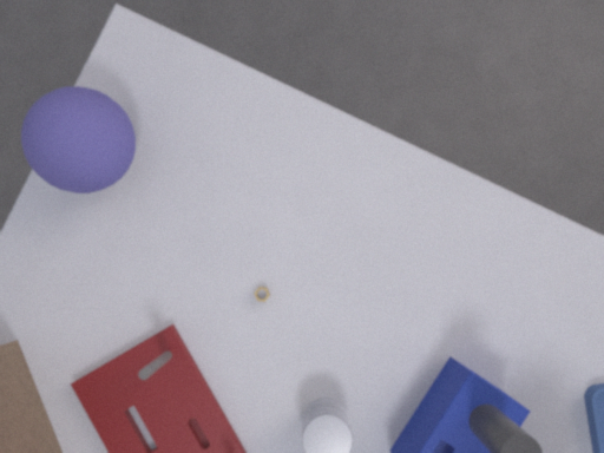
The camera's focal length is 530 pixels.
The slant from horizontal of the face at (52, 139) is 11°.
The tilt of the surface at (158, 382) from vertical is 90°.
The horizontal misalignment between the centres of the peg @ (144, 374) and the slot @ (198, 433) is 5.6 centimeters.
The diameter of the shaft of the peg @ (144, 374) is 0.6 centimeters.
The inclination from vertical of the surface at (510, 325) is 90°.
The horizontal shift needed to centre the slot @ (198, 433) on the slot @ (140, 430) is 3.9 centimeters.
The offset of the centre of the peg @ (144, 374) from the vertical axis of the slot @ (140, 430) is 5.2 centimeters.
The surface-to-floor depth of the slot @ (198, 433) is 0.6 centimeters.
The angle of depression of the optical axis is 88°.
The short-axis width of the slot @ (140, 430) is 0.8 centimeters.
